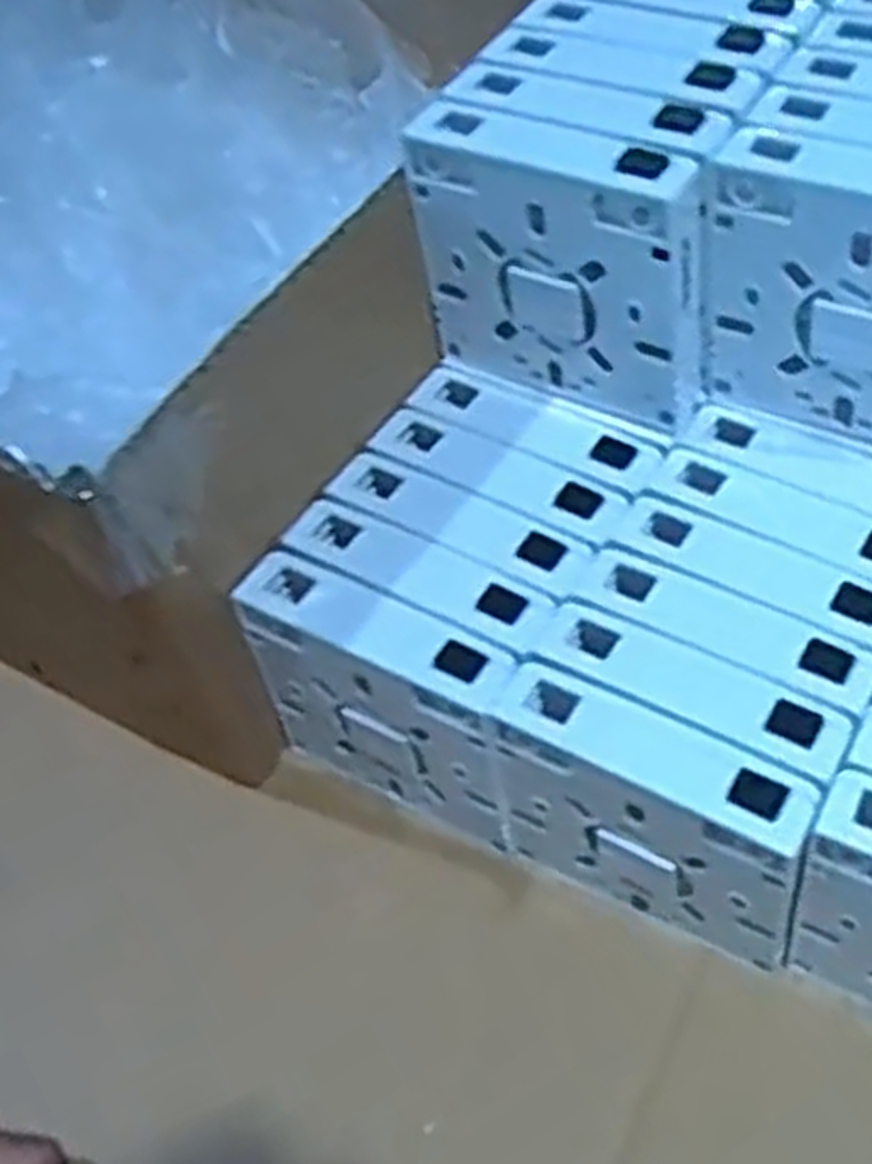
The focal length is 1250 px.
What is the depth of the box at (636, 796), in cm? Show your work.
Edge pixels: (492, 739), (797, 879)
Physical span ≈ 9.3 cm
Span in pixels = √((797 − 492)² + (879 − 739)²) = 336 px
Depth = focal length × physical span ÷ span in pixels = 1250 × 9.3 ÷ 336 = 34.6 cm
